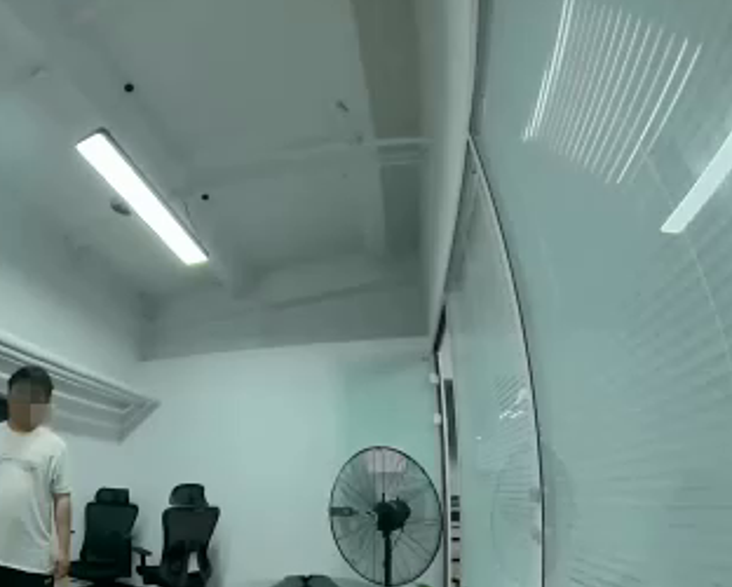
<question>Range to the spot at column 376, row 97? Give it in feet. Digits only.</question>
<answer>8</answer>
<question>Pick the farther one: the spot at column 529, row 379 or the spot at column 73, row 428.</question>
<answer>spot at column 73, row 428</answer>
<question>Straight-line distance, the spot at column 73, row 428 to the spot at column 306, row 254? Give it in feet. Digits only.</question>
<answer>9</answer>
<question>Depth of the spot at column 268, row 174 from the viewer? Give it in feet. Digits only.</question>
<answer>9</answer>
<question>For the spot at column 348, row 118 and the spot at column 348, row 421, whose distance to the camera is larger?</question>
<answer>spot at column 348, row 421</answer>
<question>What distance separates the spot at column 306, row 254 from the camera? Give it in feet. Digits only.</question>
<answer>12</answer>
